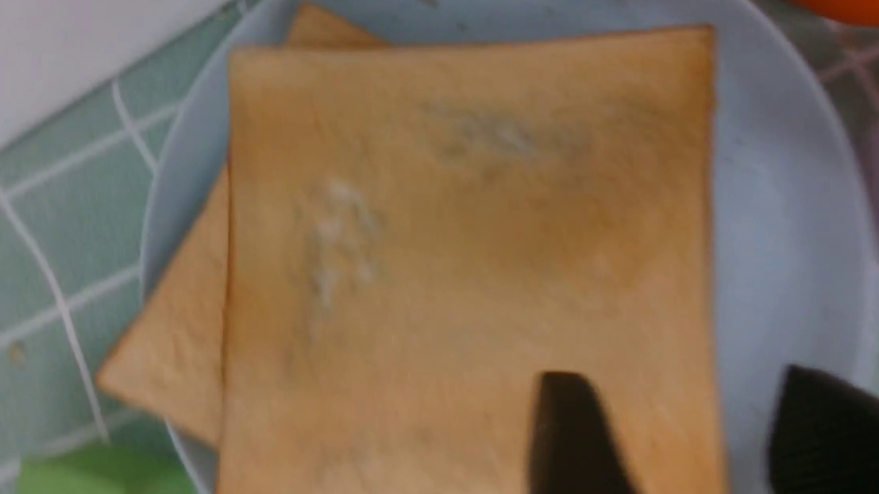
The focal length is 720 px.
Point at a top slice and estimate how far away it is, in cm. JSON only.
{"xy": [446, 231], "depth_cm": 17.4}
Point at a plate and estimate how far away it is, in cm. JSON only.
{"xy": [786, 190], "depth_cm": 18.3}
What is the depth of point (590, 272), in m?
0.17
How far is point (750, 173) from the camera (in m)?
0.19
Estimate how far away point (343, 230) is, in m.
0.18
